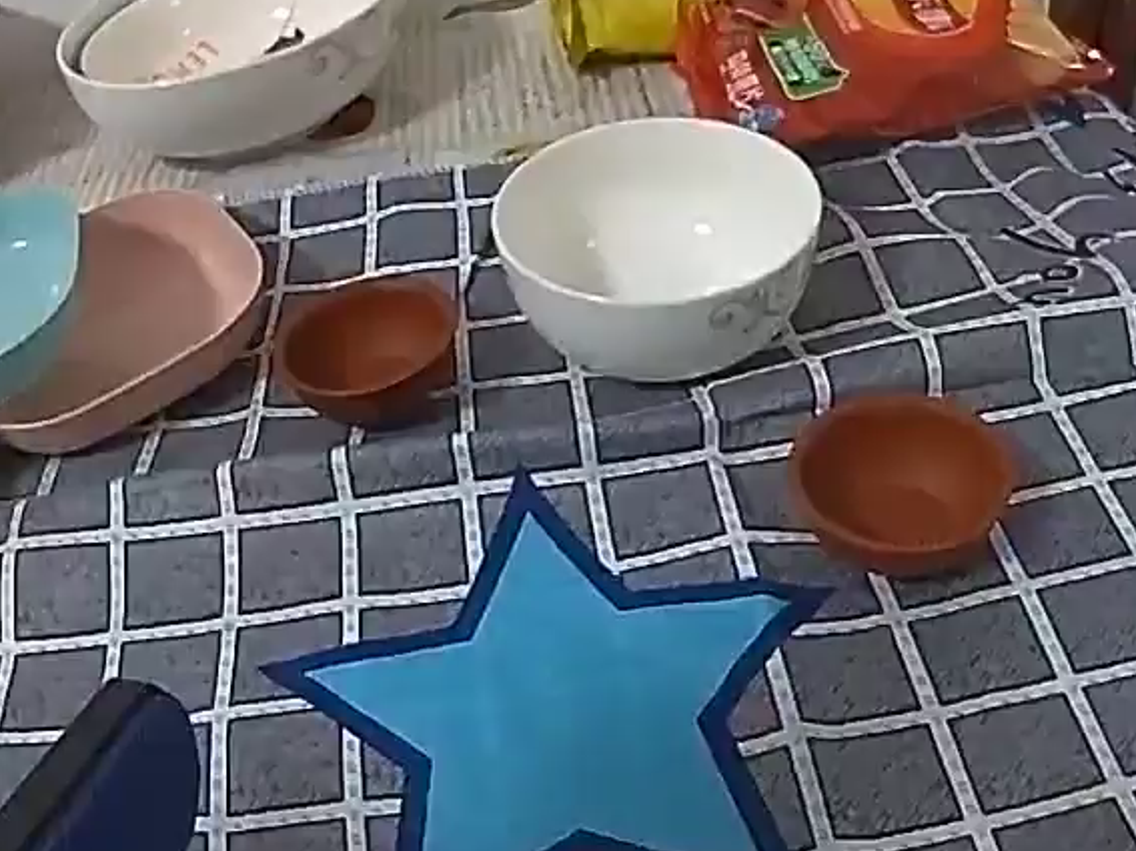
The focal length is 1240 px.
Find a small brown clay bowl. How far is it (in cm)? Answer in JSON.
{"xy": [904, 483], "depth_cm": 40.6}
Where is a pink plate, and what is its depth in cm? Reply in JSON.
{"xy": [171, 285], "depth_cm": 51.3}
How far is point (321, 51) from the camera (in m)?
0.57
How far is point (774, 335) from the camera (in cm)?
45.6
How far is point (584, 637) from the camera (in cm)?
37.5
